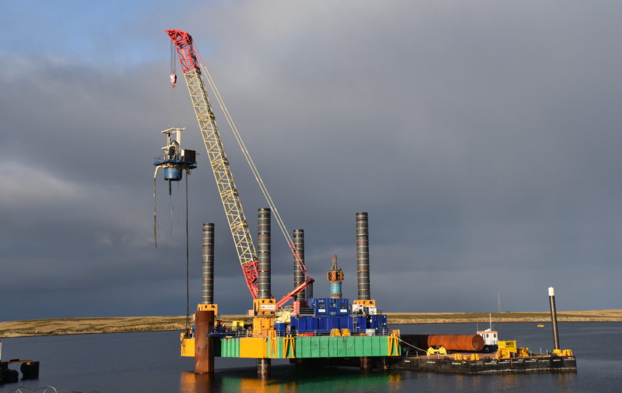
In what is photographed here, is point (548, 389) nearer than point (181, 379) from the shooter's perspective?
Yes

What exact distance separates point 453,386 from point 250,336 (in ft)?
85.0

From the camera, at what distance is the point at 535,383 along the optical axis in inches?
2598

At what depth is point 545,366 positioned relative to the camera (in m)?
74.1

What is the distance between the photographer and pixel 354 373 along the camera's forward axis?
77.6m

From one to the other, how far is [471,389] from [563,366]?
20349mm

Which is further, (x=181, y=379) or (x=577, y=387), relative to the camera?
(x=181, y=379)

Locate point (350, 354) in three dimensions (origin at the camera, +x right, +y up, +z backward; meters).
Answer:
(4.93, -19.93, -73.62)

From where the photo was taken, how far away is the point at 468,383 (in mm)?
66000

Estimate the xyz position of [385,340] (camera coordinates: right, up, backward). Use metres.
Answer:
(9.77, -18.68, -76.00)

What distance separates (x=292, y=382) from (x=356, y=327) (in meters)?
11.8

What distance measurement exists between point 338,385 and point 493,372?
19372 millimetres

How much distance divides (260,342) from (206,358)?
865cm

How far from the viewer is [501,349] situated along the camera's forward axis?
74188 mm

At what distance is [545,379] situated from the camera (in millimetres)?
68938

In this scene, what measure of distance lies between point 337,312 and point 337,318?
938mm

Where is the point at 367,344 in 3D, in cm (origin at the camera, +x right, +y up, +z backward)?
(725, -1907, -7506)

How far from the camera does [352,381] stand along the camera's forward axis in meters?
70.9

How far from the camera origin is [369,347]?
75062 mm

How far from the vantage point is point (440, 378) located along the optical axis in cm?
7038
